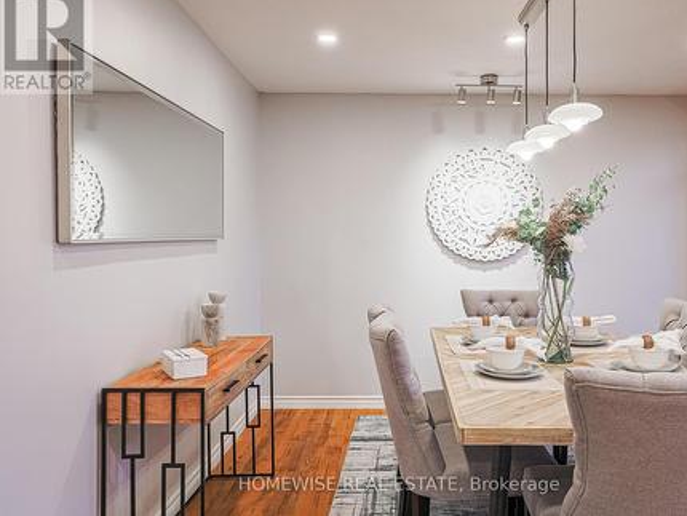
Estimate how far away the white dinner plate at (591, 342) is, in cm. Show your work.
Opposite edges: (570, 343), (607, 341)
Physical size ≈ 17.9 cm
Apparent size = √((607 - 570)² + (343 - 341)²) = 37 px
Focal length ≈ 590 px
Distance = focal length × physical size / apparent size = 590 × 17.9 / 37 = 285.4 cm
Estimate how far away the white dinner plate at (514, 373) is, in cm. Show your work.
Opposite edges: (475, 370), (542, 373)
Physical size ≈ 24.4 cm
Apparent size = √((542 - 475)² + (373 - 370)²) = 67 px
Distance = focal length × physical size / apparent size = 590 × 24.4 / 67 = 214.9 cm
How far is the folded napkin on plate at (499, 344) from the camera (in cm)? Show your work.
Opposite edges: (465, 346), (543, 350)
Physical size ≈ 35.3 cm
Apparent size = √((543 - 465)² + (350 - 346)²) = 78 px
Distance = focal length × physical size / apparent size = 590 × 35.3 / 78 = 267.0 cm
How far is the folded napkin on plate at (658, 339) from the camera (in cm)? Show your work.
Opposite edges: (611, 345), (683, 345)
Physical size ≈ 28.7 cm
Apparent size = 683 - 611 = 72 px
Distance = focal length × physical size / apparent size = 590 × 28.7 / 72 = 235.2 cm
